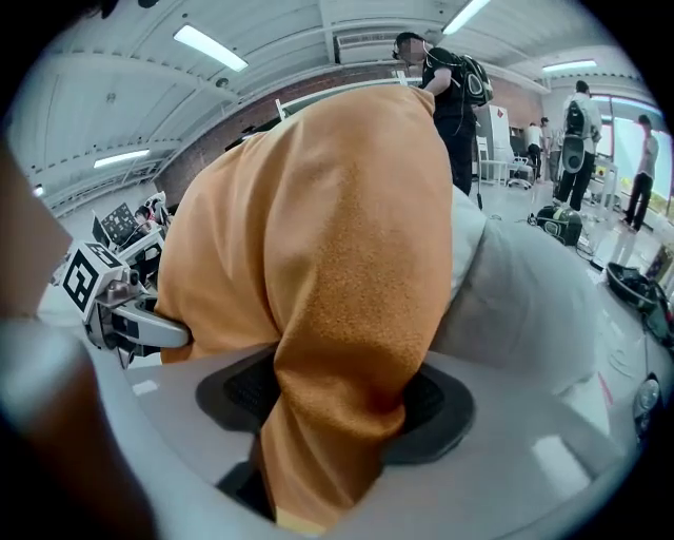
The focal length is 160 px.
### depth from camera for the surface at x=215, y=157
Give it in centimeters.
The camera is 267.9 cm from the surface at x=215, y=157.

